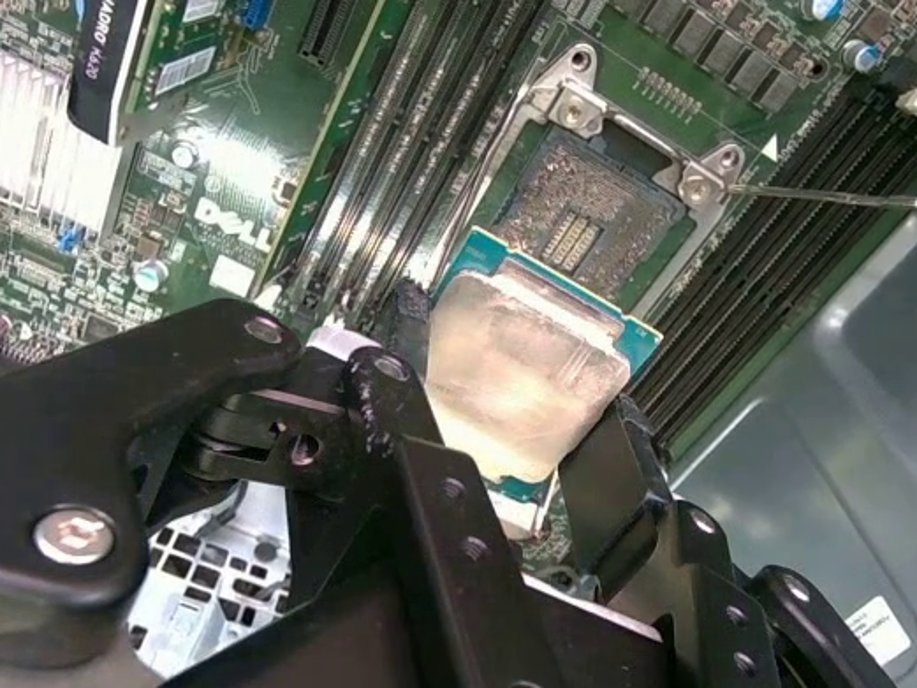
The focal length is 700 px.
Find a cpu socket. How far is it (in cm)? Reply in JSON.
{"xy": [586, 196], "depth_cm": 22.1}
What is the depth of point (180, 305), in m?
0.250
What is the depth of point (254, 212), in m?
0.229
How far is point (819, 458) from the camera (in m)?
0.220
